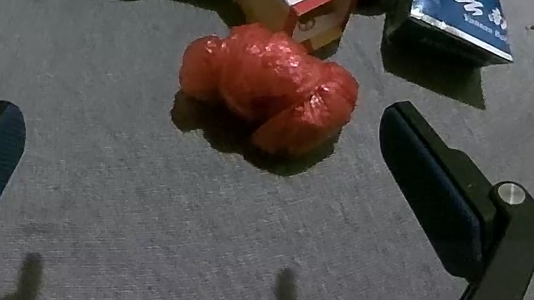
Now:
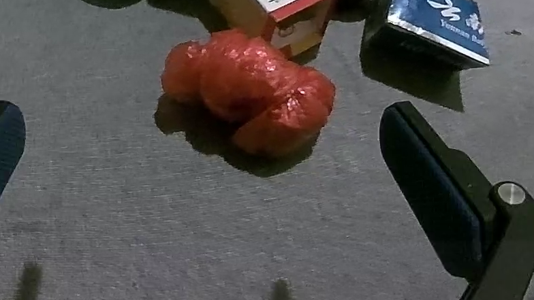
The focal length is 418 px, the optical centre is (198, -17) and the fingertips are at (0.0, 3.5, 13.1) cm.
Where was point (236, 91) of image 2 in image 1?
[256, 89]
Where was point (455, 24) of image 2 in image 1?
[478, 19]
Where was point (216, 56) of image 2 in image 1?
[237, 51]
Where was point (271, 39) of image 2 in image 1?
[292, 34]
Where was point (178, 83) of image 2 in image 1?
[196, 80]
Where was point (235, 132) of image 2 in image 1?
[255, 131]
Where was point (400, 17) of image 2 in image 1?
[423, 11]
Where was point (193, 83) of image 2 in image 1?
[213, 80]
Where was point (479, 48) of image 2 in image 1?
[501, 44]
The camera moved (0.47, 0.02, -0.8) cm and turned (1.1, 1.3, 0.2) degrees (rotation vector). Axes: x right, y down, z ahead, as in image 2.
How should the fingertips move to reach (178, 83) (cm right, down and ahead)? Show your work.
Same point in image 1: (196, 80)
Lens distortion: small
Without the rotation = (196, 80) rotated by (-1.1, -1.3, -0.2) degrees = (187, 89)
Disparity in x = 187 - 178 = 9 px, too small to triangulate
Depth ~ 19.8 cm
Right of the camera = (x - centre x) * depth / focal length = (178 - 198) * 19.8 / 418 = -0.9 cm
Down from the camera = (y - centre y) * depth / focal length = (83 - (-17)) * 19.8 / 418 = 4.7 cm
Offset = (right, down, depth) - fingertips = (-0.9, 4.7, 19.8) - (0.0, 3.5, 13.1) = (-0.9, 1.2, 6.7) cm
Between the fingers? no
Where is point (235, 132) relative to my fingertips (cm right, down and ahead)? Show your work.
Same point in image 1: (255, 131)
Lens distortion: too large to triangulate
Depth ~ 19.4 cm
Right of the camera ~ 1.8 cm
Down from the camera ~ 7.3 cm
Offset = (right, down, depth) - fingertips = (1.8, 7.3, 19.4) - (0.0, 3.5, 13.1) = (1.8, 3.8, 6.3) cm
Between the fingers? no
